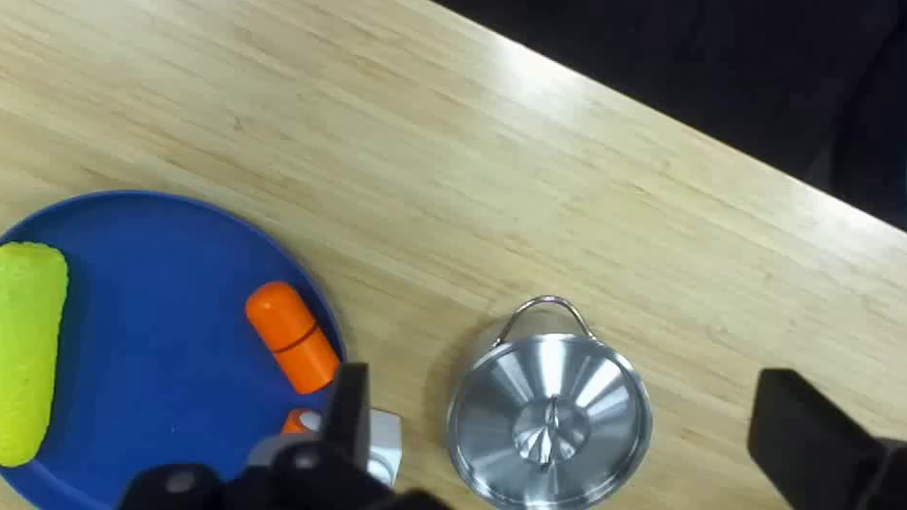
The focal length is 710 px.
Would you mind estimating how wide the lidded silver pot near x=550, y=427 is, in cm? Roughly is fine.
12 cm
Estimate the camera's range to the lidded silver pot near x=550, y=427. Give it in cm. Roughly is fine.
41 cm
